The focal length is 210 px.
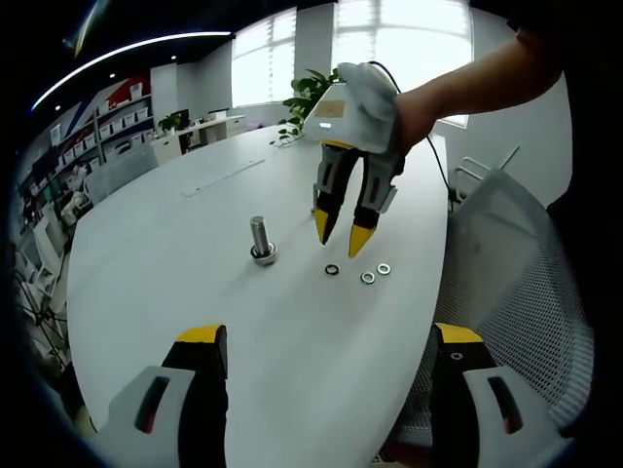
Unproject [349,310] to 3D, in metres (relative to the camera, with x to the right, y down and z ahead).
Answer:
(0.031, 0.081, 0.221)

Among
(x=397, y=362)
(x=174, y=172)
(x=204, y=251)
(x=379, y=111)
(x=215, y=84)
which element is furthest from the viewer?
(x=215, y=84)

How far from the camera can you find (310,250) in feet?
0.984

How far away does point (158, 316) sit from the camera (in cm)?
18.9

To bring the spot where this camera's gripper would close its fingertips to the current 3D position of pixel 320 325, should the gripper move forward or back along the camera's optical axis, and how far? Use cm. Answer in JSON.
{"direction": "forward", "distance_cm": 9.0}

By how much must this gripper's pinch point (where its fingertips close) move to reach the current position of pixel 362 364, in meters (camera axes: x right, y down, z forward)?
(0.035, 0.063, 0.055)

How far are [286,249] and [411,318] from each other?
0.640ft

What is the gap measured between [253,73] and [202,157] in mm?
3157

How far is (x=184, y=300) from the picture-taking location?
215mm

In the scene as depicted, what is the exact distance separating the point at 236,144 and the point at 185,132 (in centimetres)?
193.4

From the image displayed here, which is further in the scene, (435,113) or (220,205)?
(220,205)

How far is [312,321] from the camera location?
20.9 cm

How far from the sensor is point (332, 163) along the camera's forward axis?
8.60 inches

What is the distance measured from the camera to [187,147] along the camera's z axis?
2.233m

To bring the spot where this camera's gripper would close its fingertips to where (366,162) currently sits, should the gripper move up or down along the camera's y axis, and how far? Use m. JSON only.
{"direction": "up", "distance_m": 0.136}

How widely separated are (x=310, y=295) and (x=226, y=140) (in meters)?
1.103

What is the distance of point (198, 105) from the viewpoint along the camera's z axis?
3.293m

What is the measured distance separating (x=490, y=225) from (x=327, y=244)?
0.275 metres

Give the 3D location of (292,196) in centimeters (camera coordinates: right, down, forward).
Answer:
(-6.4, -9.1, 43.2)

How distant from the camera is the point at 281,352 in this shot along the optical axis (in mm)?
179

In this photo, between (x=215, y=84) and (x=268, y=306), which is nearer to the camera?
(x=268, y=306)

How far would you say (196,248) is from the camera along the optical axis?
0.295m

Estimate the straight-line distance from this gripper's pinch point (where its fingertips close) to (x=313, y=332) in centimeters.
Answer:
9.2

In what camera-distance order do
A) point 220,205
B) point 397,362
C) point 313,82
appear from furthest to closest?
point 313,82
point 220,205
point 397,362

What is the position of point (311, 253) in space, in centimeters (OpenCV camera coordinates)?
(-1.5, 2.2, 29.3)

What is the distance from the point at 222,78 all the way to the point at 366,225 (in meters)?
4.479

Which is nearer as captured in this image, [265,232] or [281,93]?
[265,232]
